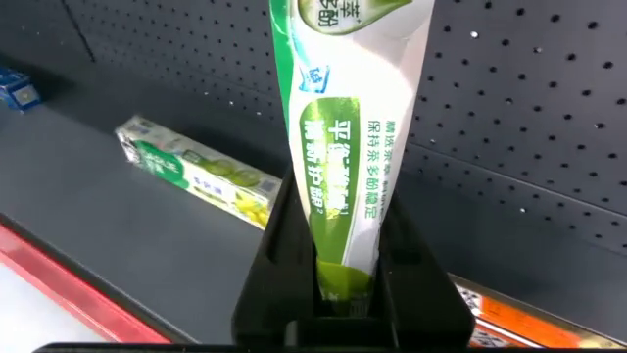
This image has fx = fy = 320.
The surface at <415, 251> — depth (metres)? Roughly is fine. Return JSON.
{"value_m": 0.08}

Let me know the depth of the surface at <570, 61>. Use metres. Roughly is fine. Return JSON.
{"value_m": 0.26}

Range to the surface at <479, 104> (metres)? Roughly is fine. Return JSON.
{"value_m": 0.32}

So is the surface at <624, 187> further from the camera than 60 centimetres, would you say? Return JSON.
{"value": false}

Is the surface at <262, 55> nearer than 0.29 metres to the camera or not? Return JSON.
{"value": false}

